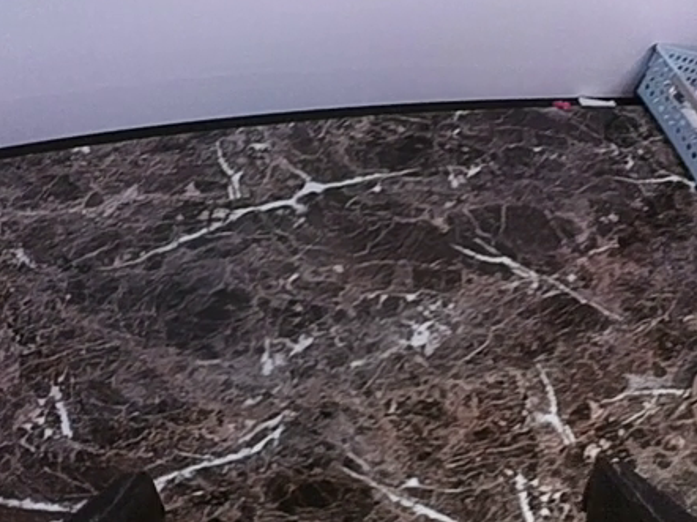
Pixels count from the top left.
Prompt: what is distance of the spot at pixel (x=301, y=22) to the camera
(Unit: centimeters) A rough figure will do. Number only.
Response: 46

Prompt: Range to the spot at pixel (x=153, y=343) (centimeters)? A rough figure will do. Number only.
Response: 36

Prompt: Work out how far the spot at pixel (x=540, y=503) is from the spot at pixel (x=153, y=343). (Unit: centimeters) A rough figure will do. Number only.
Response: 29

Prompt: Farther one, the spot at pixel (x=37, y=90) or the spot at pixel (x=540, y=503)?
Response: spot at pixel (x=37, y=90)

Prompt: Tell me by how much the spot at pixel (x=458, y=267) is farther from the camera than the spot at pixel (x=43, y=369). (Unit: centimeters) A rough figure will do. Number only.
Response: 11

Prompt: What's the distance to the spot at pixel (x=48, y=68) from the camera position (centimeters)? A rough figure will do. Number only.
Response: 41

